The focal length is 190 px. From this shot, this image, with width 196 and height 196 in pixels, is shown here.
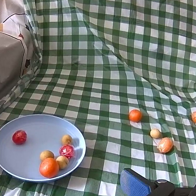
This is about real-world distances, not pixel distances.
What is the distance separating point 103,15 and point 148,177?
586 mm

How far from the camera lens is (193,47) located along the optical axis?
0.713m

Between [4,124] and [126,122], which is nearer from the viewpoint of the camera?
[4,124]

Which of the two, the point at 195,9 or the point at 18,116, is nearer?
the point at 18,116

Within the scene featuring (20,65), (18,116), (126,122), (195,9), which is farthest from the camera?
(195,9)

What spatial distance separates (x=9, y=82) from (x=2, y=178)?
1.099ft

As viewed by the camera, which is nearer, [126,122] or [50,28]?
[126,122]

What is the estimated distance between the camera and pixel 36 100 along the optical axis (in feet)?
1.810

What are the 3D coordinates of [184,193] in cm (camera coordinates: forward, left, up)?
(8.0, -4.5, -4.4)

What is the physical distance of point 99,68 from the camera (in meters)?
0.717

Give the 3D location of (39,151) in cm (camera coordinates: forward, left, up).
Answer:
(38.5, 12.2, -11.2)

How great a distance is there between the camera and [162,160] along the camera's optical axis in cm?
42.8

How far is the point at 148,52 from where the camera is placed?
2.377 ft

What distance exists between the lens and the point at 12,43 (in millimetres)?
570

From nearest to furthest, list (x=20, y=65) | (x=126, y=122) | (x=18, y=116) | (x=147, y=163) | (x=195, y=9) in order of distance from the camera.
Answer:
(x=147, y=163) < (x=18, y=116) < (x=126, y=122) < (x=20, y=65) < (x=195, y=9)

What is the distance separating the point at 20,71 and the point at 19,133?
1.008ft

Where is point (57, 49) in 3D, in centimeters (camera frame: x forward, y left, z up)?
(73.4, 15.3, 19.5)

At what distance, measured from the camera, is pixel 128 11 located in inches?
27.36

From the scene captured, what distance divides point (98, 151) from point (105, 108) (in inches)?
6.93

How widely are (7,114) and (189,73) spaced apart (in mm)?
684

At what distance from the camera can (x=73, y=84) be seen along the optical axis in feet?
2.173

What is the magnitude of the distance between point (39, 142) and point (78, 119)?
134 mm

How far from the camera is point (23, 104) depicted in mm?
528
